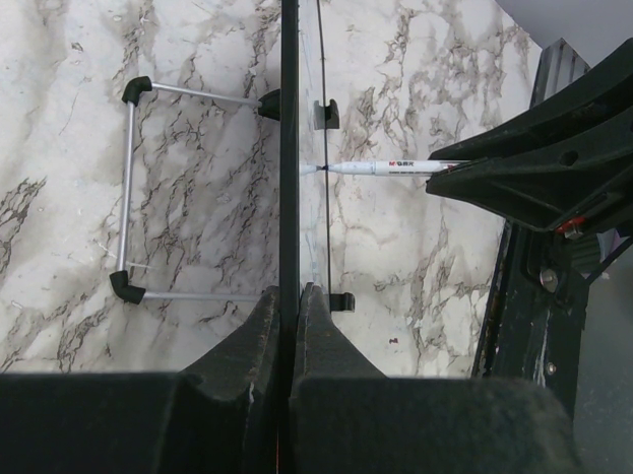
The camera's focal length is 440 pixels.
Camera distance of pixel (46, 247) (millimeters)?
263 millimeters
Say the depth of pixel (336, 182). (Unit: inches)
15.2 inches
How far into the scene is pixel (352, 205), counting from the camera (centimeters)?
38.9 centimeters
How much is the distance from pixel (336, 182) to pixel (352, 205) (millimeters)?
25 millimeters
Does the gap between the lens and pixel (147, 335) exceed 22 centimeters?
yes
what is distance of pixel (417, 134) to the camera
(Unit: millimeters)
456 millimeters
